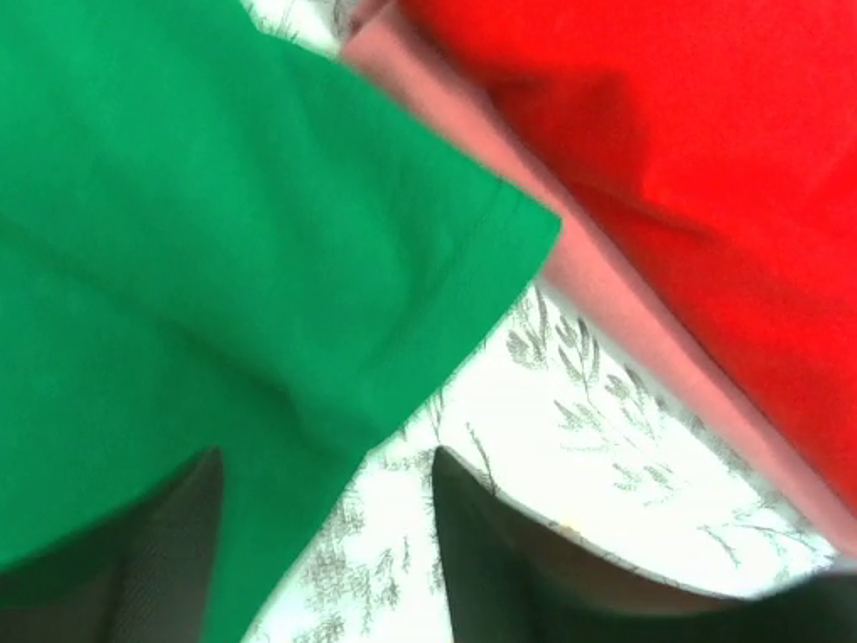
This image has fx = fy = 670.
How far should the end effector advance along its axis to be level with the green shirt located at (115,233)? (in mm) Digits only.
45
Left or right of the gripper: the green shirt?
left
